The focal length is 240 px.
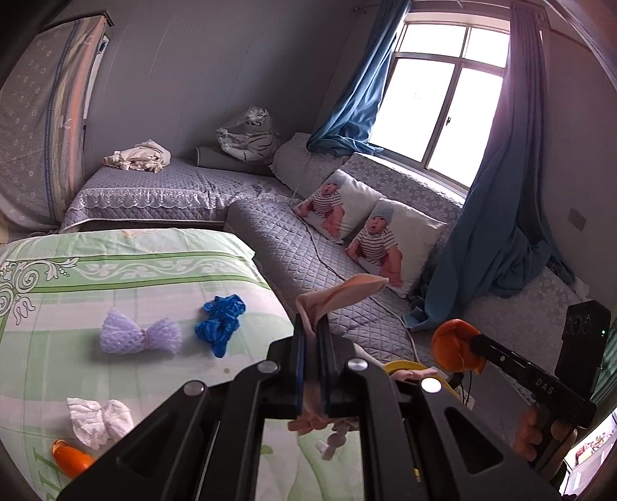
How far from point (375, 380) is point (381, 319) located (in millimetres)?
749

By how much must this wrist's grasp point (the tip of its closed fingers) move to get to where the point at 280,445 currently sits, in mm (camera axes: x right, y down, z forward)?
(-35, 187, 92)

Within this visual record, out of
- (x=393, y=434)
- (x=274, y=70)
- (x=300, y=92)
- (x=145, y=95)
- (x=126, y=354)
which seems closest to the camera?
(x=393, y=434)

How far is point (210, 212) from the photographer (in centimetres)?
123.6

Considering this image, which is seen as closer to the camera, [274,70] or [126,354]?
[126,354]

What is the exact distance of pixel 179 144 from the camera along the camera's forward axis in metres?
1.678

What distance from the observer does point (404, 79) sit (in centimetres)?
149.9

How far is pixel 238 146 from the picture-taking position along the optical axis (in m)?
1.779

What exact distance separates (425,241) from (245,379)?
1.029 m

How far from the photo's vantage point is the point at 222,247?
54.9 centimetres

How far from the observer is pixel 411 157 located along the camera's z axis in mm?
1611

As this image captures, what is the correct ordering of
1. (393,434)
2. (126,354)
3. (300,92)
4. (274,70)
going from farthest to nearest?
(300,92), (274,70), (126,354), (393,434)

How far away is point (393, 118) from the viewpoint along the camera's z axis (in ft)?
5.476

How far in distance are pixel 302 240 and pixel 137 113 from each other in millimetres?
1808

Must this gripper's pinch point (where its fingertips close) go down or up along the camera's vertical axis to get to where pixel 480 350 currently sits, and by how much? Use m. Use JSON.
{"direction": "down", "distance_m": 0.049}

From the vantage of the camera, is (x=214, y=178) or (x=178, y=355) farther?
(x=214, y=178)

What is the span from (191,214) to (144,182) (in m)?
0.352

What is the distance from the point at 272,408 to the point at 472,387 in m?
0.835

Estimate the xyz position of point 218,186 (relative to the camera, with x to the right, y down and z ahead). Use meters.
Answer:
(-0.565, -0.476, 1.360)

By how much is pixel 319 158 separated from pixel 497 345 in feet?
5.744

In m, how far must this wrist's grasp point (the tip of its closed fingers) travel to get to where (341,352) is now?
0.043

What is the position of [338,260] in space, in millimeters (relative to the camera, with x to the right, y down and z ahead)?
(126, -8, 1030)

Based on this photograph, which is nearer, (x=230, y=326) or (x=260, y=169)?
(x=230, y=326)

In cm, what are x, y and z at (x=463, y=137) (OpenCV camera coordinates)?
(110.4, -89.2, 125.5)

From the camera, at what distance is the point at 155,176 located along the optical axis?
1179mm

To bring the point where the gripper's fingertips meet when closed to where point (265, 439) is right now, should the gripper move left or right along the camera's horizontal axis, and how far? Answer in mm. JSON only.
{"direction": "left", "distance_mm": 52}

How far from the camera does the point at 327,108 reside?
2.088 m
